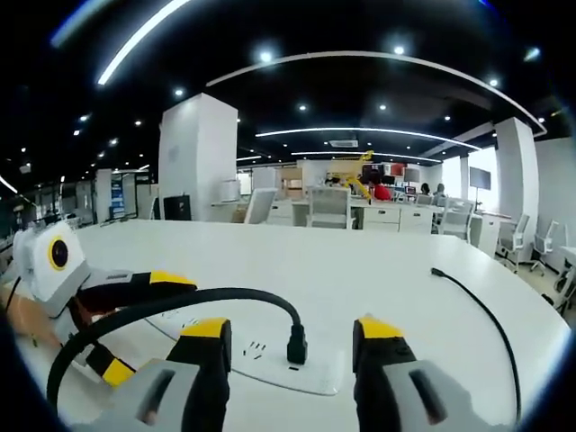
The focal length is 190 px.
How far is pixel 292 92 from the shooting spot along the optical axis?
299.8cm

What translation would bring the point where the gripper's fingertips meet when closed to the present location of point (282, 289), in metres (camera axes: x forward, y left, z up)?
(0.158, 0.024, -0.039)

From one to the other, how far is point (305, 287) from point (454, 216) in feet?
7.403

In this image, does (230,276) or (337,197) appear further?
(337,197)

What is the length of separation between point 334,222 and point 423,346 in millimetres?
1951

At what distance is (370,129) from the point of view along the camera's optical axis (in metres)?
4.270

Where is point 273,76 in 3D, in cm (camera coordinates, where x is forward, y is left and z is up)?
(242.4, 28.8, 255.3)

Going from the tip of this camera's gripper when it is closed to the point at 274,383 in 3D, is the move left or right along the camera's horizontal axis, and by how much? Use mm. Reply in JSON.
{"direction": "left", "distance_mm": 25}

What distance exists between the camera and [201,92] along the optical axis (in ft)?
7.410

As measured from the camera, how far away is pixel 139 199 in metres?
6.841

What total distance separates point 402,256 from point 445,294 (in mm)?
190

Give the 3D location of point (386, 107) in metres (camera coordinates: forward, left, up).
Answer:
(3.131, -2.088, 2.628)

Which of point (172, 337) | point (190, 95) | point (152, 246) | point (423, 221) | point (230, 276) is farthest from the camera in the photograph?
point (190, 95)

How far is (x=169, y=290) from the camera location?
0.154 m

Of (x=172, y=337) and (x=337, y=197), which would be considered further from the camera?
(x=337, y=197)

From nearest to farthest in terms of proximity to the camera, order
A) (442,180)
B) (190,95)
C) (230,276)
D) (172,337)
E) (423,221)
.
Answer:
(172,337) → (230,276) → (423,221) → (190,95) → (442,180)

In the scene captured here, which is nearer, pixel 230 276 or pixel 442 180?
pixel 230 276

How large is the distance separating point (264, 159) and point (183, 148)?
3.437 metres

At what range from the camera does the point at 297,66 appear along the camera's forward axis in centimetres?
214.3

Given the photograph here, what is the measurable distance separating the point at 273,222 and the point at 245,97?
2802 mm

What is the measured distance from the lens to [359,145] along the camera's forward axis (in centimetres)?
538.9

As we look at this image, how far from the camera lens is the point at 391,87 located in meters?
2.357

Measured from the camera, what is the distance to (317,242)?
1.797 feet

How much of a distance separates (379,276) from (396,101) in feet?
13.671

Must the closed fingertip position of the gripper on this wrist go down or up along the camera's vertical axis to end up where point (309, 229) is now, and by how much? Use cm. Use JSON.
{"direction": "up", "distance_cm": 5.3}

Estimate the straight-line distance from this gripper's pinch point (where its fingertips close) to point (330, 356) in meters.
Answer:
0.076

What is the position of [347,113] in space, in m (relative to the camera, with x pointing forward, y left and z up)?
(3.774, -1.361, 2.716)
